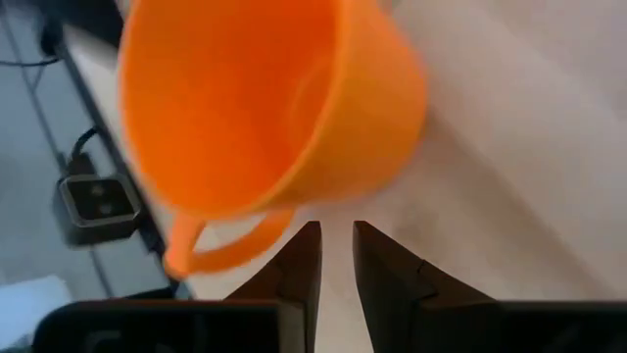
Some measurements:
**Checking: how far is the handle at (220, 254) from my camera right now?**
13.2 cm

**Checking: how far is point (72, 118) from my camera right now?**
33.3 cm

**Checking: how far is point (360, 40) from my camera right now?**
6.9 cm

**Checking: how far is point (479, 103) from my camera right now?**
13.0 cm

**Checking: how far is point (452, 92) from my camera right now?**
13.5 cm

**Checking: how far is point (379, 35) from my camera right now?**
8.1 cm

